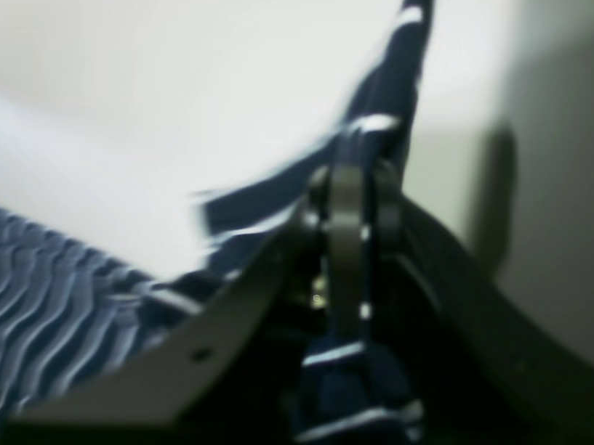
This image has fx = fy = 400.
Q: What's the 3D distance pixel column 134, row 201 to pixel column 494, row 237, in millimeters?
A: 214 mm.
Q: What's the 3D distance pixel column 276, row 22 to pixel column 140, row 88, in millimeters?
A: 106 mm.
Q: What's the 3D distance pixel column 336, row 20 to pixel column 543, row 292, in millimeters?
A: 161 mm.
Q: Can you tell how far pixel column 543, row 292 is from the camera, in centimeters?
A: 14.2 cm.
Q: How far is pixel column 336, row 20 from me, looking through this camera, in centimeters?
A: 20.0 cm.
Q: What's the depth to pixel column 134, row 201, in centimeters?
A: 26.7 cm.
